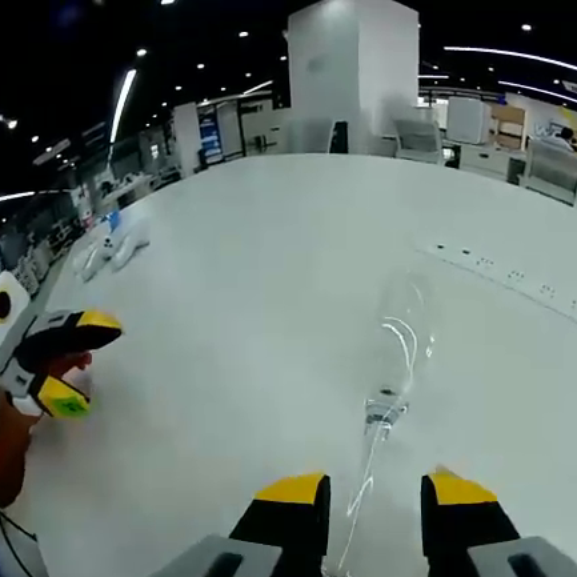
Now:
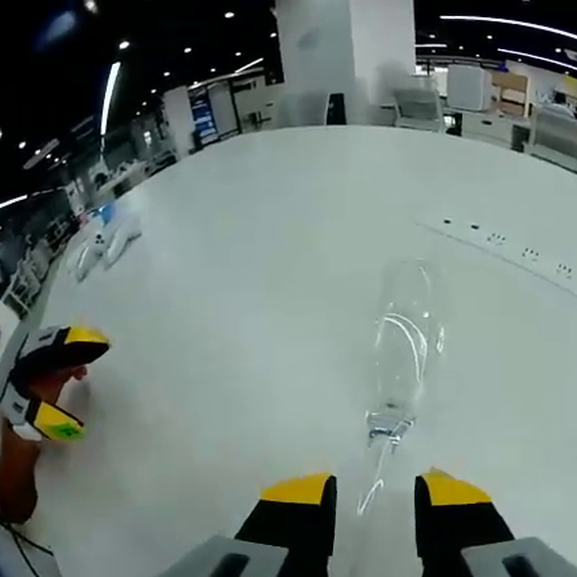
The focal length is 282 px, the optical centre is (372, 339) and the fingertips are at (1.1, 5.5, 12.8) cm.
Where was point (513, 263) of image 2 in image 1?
[501, 284]
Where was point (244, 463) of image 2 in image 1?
[241, 461]
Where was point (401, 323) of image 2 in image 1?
[394, 326]
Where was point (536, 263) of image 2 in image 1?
[520, 283]
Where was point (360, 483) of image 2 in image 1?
[352, 483]
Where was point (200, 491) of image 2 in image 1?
[195, 489]
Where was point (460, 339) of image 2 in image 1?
[450, 352]
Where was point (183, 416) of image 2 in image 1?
[184, 414]
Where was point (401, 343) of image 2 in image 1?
[394, 343]
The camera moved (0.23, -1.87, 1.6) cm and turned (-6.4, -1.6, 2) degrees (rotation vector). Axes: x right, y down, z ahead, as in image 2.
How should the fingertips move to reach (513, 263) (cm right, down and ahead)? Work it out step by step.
Same point in image 1: (501, 284)
Lens distortion: too large to triangulate
Depth ≈ 26.4 cm
Right of the camera ≈ 15.0 cm
Down from the camera ≈ -8.1 cm
From the fingertips = (right, down, depth) - fingertips = (15.0, -8.1, 26.4) - (1.1, 5.5, 12.8) = (13.9, -13.6, 13.6) cm
Is that point where the fingertips would close? no
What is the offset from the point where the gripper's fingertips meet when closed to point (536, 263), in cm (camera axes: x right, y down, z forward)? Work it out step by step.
Same point in image 1: (520, 283)
Lens distortion: too large to triangulate
Depth ≈ 26.4 cm
Right of the camera ≈ 18.0 cm
Down from the camera ≈ -8.4 cm
From the fingertips = (right, down, depth) - fingertips = (18.0, -8.4, 26.4) - (1.1, 5.5, 12.8) = (16.9, -13.9, 13.6) cm
Is that point where the fingertips would close? no
